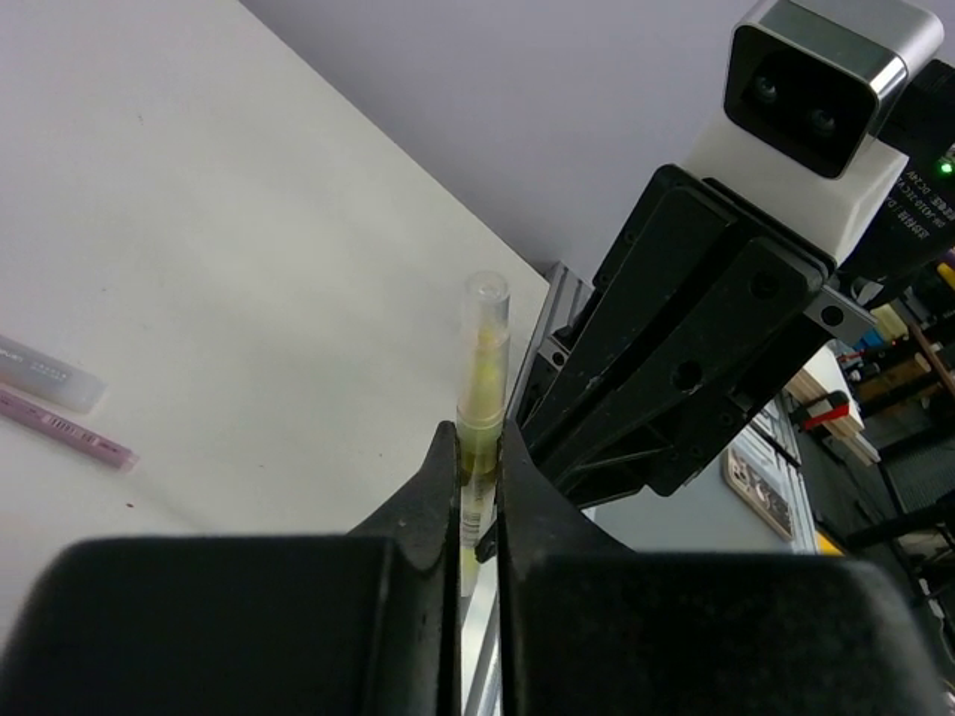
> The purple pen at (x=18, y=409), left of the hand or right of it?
left
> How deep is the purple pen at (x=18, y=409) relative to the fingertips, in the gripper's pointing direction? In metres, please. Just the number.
0.098
